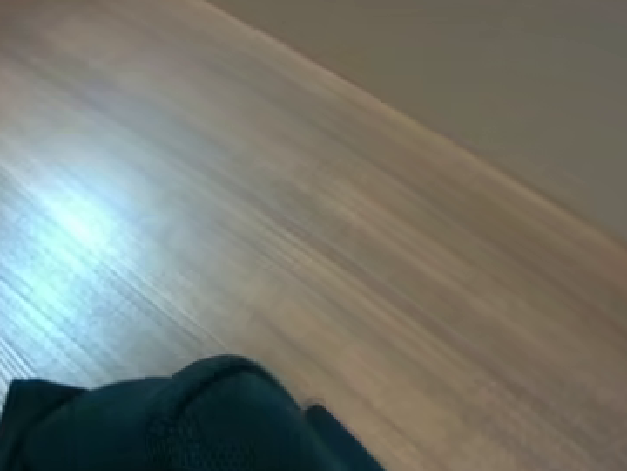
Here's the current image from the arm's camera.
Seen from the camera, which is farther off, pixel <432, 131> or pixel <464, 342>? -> Pixel <432, 131>.
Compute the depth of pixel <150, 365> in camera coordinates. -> About 50.3 centimetres.
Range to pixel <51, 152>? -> About 61.8 centimetres.
